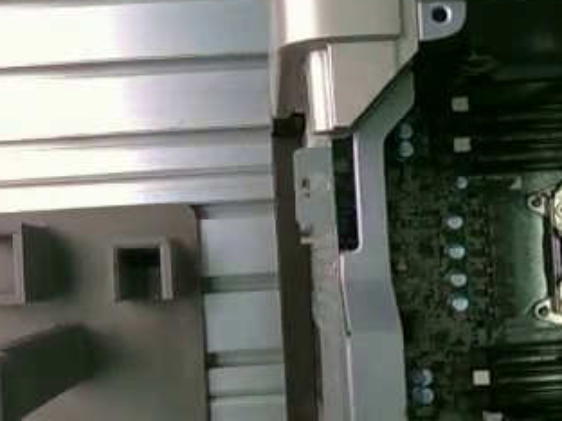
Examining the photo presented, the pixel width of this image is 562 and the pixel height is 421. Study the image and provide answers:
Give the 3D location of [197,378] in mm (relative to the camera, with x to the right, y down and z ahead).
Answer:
(-44, 88, 370)

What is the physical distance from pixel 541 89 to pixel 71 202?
0.253 metres

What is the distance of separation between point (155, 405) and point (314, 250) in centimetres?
11.9

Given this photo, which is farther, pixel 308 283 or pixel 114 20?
pixel 114 20

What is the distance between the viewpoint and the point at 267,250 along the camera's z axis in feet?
1.252

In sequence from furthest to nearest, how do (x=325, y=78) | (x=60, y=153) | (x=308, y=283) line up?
(x=60, y=153) → (x=308, y=283) → (x=325, y=78)

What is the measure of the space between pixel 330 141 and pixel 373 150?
1.4cm

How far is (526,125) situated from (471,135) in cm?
3.1

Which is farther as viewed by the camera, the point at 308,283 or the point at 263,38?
the point at 263,38

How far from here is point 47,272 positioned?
36.6 cm

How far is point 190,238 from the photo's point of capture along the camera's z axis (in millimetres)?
377

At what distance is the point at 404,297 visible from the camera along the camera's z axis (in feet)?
1.188

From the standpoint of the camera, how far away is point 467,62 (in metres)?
0.333

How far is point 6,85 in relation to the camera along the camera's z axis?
0.385m

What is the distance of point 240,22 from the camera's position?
38.9 centimetres

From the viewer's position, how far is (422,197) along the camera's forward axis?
1.204ft

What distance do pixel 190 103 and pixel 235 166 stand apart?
42 millimetres

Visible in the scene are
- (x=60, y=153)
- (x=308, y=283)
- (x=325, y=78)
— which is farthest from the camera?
(x=60, y=153)

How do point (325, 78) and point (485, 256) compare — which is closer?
point (325, 78)

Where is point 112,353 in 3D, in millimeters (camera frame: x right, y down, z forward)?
(-88, 75, 370)

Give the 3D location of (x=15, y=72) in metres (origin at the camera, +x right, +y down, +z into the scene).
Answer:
(-0.143, -0.074, 0.386)

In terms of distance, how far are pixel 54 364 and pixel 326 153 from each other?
0.576ft

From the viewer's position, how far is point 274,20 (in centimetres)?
23.2
